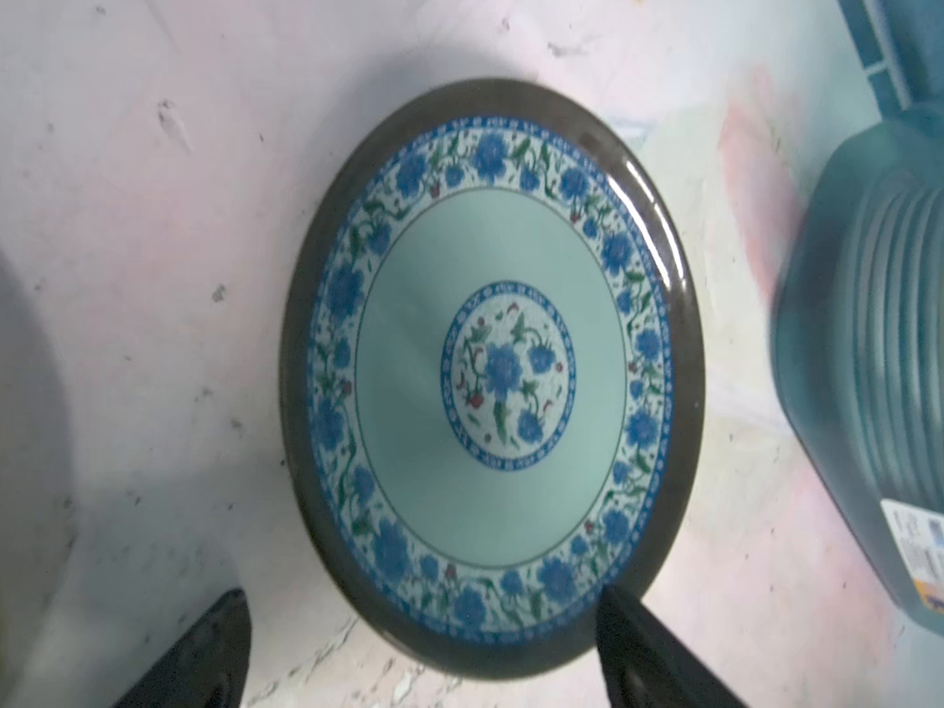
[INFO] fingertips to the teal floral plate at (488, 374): 5.8 centimetres
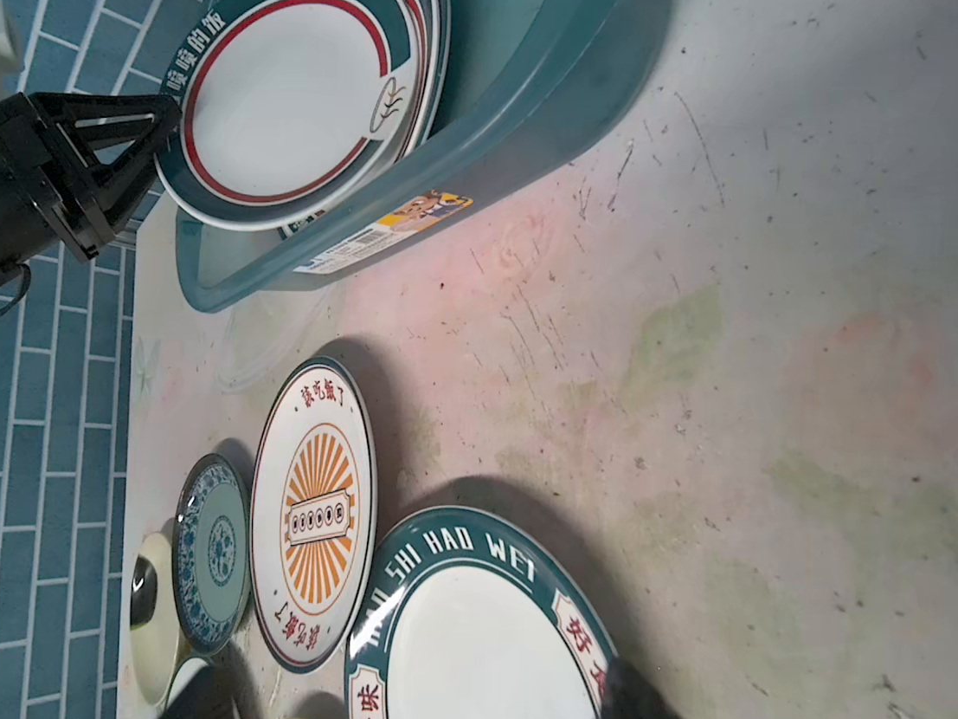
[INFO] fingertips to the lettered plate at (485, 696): 21.0 centimetres
